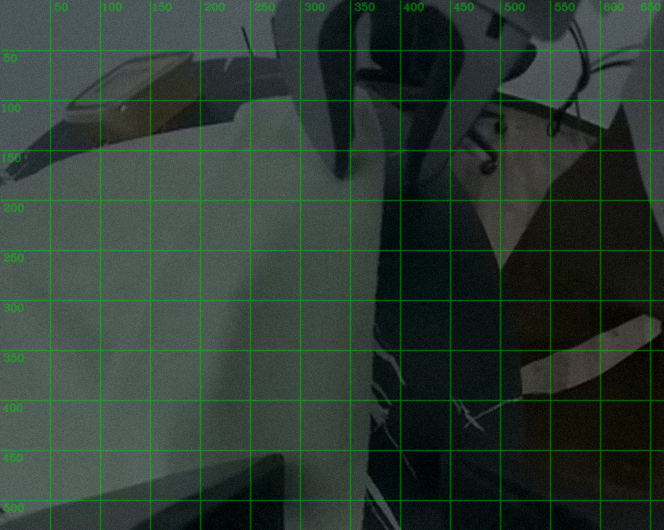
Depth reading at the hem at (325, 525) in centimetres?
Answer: In camera coordinates, the hem at (325, 525) has a depth of 8.8cm.
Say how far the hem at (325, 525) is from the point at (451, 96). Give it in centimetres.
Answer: The distance of the hem at (325, 525) from the point at (451, 96) is about 19.2cm.
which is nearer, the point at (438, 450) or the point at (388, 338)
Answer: Comparing the point at (438, 450) with the point at (388, 338), the nearer to the camera is the point at (438, 450).
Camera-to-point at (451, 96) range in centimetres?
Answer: From the lens, the point at (451, 96) is about 11.9cm away.
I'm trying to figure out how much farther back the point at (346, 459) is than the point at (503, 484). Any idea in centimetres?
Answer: Behind the point at (503, 484), at a greater camera distance, sits the point at (346, 459), by 4.5cm.
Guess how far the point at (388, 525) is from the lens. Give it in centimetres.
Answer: The camera sees the point at (388, 525) at a depth of 8.3cm.
